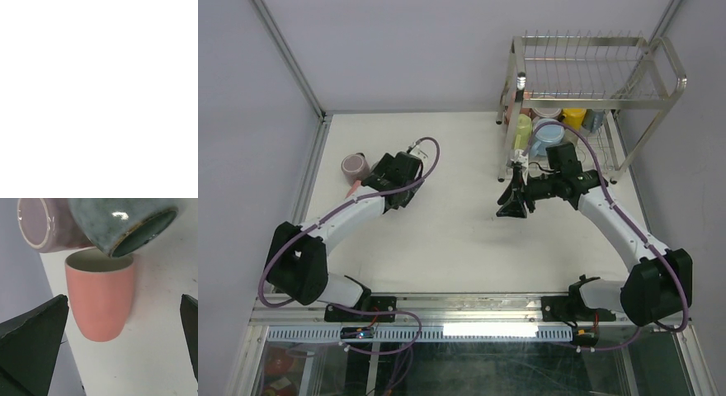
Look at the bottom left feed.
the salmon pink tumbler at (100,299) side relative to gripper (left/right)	left
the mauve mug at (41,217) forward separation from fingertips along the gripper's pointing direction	113 mm
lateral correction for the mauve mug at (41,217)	left
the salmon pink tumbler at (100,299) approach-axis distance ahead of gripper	40 mm
